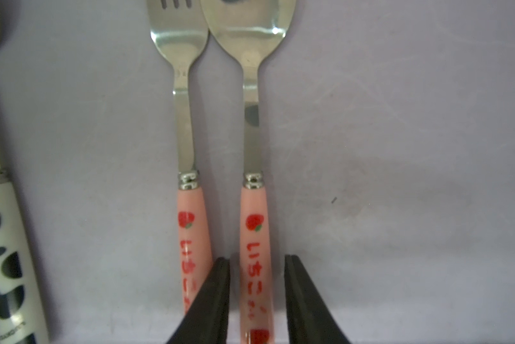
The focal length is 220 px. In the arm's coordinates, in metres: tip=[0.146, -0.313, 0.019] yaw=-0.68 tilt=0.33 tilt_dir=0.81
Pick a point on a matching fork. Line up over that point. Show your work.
Matching fork: pixel (185, 131)
Where the gripper would land: (258, 269)
Gap right in the image ≈ -0.030 m
Gap up in the image ≈ 0.057 m
Image right, in the arm's axes = (cos(yaw), sin(yaw)) = (cos(-0.68), sin(-0.68)) = (0.778, -0.629)
Image up, in the arm's axes = (-sin(yaw), cos(yaw)) = (0.629, 0.778)
Move = gap right · image right + gap up · image up = -0.030 · (0.778, -0.629) + 0.057 · (0.629, 0.778) = (0.013, 0.063) m
Target = tip + move = (0.146, -0.313) + (0.013, 0.063) = (0.159, -0.250) m
Length of the move = √(0.013² + 0.063²) = 0.064 m
Lined up already (within 0.02 m)? 0.064 ≥ 0.02, so no
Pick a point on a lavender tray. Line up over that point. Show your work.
Lavender tray: pixel (419, 125)
Where the gripper would land: (258, 269)
Gap right in the image ≈ 0.069 m
Gap up in the image ≈ 0.058 m
Image right, in the arm's axes = (cos(yaw), sin(yaw)) = (cos(-0.68), sin(-0.68)) = (0.778, -0.629)
Image up, in the arm's axes = (-sin(yaw), cos(yaw)) = (0.629, 0.778)
Move = gap right · image right + gap up · image up = 0.069 · (0.778, -0.629) + 0.058 · (0.629, 0.778) = (0.090, 0.002) m
Target = tip + move = (0.146, -0.313) + (0.090, 0.002) = (0.236, -0.311) m
Length of the move = √(0.090² + 0.002²) = 0.090 m
Lined up already (within 0.02 m)? 0.090 ≥ 0.02, so no
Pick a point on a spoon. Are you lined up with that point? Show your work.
Spoon: pixel (252, 145)
Where the gripper would land: (258, 269)
Gap right in the image ≈ -0.002 m
Gap up in the image ≈ 0.051 m
Image right, in the arm's axes = (cos(yaw), sin(yaw)) = (cos(-0.68), sin(-0.68)) = (0.778, -0.629)
Image up, in the arm's axes = (-sin(yaw), cos(yaw)) = (0.629, 0.778)
Move = gap right · image right + gap up · image up = -0.002 · (0.778, -0.629) + 0.051 · (0.629, 0.778) = (0.031, 0.041) m
Target = tip + move = (0.146, -0.313) + (0.031, 0.041) = (0.177, -0.272) m
Length of the move = √(0.031² + 0.041²) = 0.051 m
Lined up (within 0.02 m)? 0.051 ≥ 0.02, so no
